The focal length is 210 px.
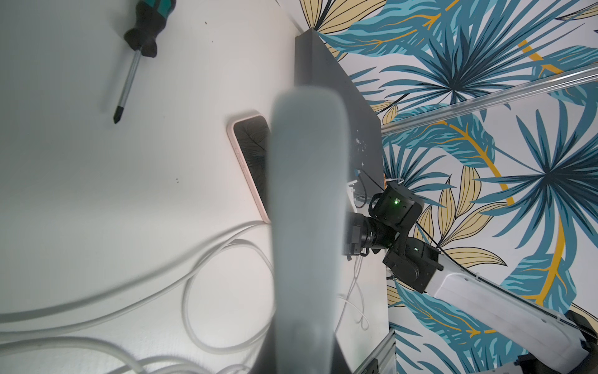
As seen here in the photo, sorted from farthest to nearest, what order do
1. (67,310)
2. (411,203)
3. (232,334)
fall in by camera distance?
(411,203)
(232,334)
(67,310)

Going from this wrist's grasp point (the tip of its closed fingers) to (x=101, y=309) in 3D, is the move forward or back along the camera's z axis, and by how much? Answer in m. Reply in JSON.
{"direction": "forward", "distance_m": 0.073}

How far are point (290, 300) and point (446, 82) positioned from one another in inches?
32.46

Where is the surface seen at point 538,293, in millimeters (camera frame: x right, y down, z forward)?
(656, 273, 569)

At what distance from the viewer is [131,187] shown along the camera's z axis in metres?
0.193

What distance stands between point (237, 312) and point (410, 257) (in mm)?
296

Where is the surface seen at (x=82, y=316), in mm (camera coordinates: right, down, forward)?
(-165, 93, 160)

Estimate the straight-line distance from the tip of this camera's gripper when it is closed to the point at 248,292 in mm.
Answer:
216

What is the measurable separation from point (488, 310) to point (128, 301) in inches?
19.09

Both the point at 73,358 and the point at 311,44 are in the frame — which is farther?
the point at 311,44

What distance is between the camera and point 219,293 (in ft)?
0.820

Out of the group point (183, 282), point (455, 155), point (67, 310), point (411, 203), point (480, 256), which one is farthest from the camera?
point (455, 155)

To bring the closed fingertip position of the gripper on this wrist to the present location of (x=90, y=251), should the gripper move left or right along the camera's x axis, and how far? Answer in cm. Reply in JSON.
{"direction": "left", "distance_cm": 16.7}

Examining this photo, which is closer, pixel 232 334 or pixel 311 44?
pixel 232 334

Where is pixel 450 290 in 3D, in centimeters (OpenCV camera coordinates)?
(25.4, 16.4, 35.0)

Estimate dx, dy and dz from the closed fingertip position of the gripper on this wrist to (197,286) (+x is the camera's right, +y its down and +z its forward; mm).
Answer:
(-111, 53, 135)

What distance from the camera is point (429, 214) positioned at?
0.763 m

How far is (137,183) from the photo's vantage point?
197 mm

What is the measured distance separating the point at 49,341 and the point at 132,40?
0.236 metres

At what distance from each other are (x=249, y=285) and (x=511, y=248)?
77.2 centimetres

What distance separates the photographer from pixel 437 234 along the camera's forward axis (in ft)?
2.410

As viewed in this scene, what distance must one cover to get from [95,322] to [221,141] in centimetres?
19.9

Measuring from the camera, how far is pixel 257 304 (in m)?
0.292

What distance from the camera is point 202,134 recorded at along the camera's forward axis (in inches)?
9.97

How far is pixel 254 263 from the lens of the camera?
296mm

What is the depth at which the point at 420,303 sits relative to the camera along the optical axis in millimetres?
732

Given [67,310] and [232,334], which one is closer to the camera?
[67,310]
